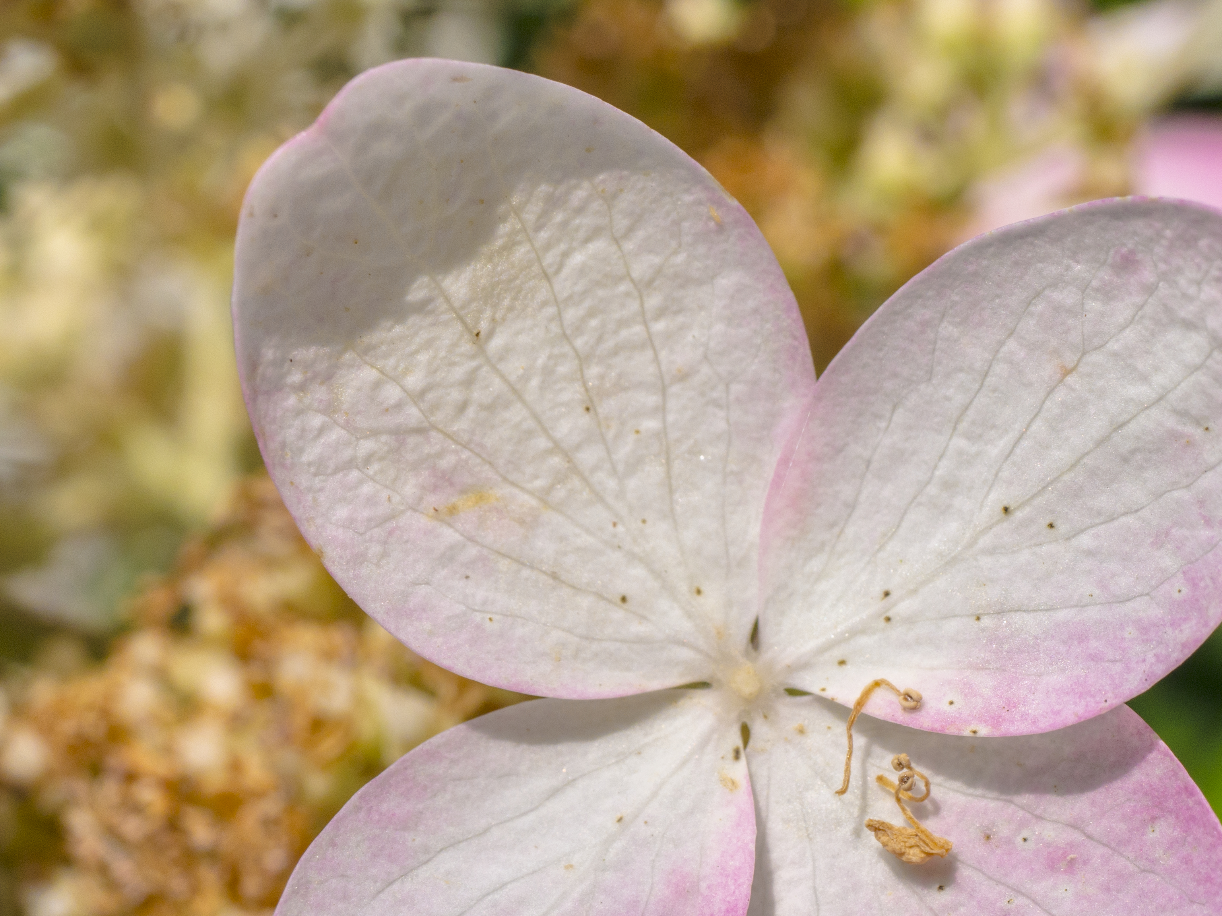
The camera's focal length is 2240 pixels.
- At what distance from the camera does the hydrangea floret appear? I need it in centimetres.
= 6.8
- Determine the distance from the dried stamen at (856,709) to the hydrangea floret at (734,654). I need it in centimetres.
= 0.4
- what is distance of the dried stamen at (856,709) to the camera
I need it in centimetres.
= 6.7
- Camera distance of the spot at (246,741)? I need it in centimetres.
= 7.8
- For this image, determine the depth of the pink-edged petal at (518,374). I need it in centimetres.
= 6.5
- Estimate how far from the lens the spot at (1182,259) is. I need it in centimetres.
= 6.4
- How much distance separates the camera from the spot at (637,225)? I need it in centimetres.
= 6.5
